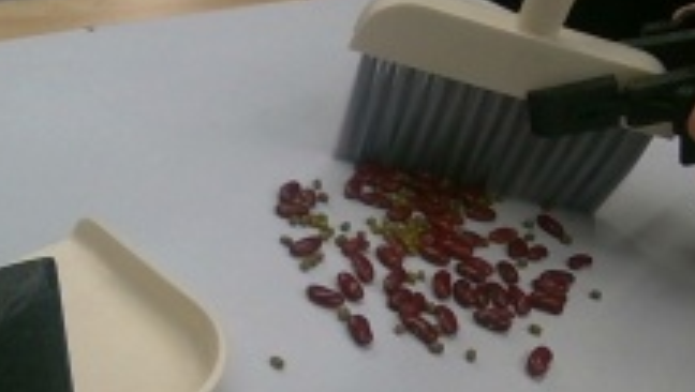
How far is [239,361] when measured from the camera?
9.71 inches

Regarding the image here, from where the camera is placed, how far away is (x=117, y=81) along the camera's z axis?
0.403 m

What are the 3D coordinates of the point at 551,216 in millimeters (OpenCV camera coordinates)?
(110, 12, 380)

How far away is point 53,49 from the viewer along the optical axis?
1.370ft

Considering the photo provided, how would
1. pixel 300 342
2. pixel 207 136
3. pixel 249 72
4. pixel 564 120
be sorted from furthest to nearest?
pixel 249 72
pixel 207 136
pixel 564 120
pixel 300 342

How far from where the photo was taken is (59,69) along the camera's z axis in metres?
0.399

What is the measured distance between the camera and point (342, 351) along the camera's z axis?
0.861ft

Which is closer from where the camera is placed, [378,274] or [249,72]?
[378,274]

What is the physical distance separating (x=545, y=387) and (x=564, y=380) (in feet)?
0.034

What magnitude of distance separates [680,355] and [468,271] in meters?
0.101

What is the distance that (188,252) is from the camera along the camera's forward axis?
0.291 meters

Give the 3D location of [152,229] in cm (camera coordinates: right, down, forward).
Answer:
(-8.3, 1.5, 29.9)

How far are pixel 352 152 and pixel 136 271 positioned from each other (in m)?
0.158

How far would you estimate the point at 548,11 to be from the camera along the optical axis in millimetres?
320

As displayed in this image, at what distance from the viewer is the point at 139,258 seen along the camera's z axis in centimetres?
25.2

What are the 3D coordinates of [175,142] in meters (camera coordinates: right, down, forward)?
(-0.088, -0.027, 0.362)

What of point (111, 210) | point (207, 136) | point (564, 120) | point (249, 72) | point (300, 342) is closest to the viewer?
point (300, 342)

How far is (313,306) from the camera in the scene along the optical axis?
0.281 meters

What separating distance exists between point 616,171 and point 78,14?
385 mm

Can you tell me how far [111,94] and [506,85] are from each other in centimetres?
21.0

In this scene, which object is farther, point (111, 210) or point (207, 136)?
point (207, 136)

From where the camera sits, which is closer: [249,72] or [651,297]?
[651,297]

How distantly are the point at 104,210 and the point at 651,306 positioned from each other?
0.258 metres
